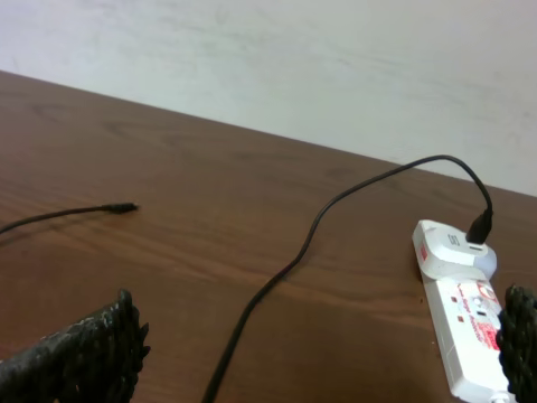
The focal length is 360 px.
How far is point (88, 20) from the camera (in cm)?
54.8
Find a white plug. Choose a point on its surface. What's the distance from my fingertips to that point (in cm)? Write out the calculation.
Where the fingertips would meet: at (313, 333), depth ≈ 9.5 cm
White plug: at (458, 262), depth ≈ 33.9 cm
Ahead = object depth − fingertip depth = 33.9 − 9.5 = 24.4 cm
Right of the fingertips ≈ 13.4 cm
Down from the fingertips ≈ 2.4 cm
Total distance = √(ahead² + right² + down²) = √(24.4² + 13.4² + 2.4²) = 27.9 cm
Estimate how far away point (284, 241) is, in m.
0.387
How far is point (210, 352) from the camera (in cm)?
26.3
